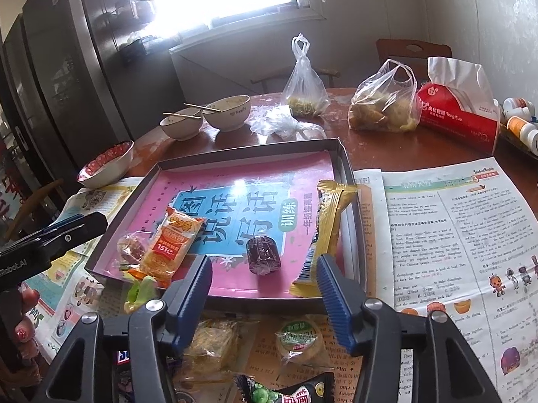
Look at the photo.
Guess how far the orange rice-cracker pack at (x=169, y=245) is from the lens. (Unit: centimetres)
22 centimetres
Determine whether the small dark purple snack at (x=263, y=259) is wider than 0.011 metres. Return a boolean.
true
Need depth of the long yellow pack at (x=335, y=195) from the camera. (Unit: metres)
0.21 metres
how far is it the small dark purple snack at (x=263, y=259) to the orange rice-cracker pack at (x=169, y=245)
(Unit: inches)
4 inches
